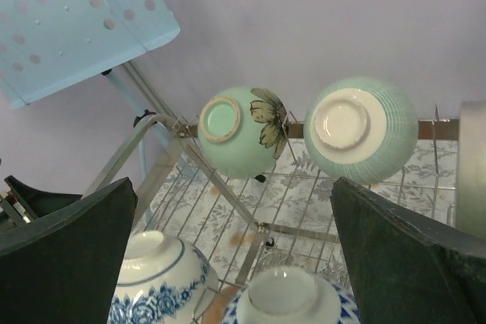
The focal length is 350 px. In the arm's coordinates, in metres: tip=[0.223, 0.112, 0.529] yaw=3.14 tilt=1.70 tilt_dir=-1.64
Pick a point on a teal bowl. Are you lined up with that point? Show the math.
Teal bowl: pixel (362, 116)
Spot straight below the gripper: (314, 292)
Offset right in the picture ≈ 0.068 m
Offset up in the picture ≈ 0.137 m
Picture right, in the arm's axes = (cos(yaw), sin(yaw)) = (cos(3.14), sin(3.14)) = (-1.000, 0.002)
Picture up, in the arm's axes = (-sin(yaw), cos(yaw)) = (-0.002, -1.000)
Move = offset right · picture right + offset up · picture up = 0.068 · (-1.000, 0.002) + 0.137 · (-0.002, -1.000) = (-0.068, -0.137) m
New position = tip + move = (0.223, 0.112) + (-0.068, -0.137) = (0.155, -0.025) m
Distance to move = √((-0.068)² + (-0.137)²) = 0.153 m
Lined up (within 0.02 m)? 0.153 ≥ 0.02, so no
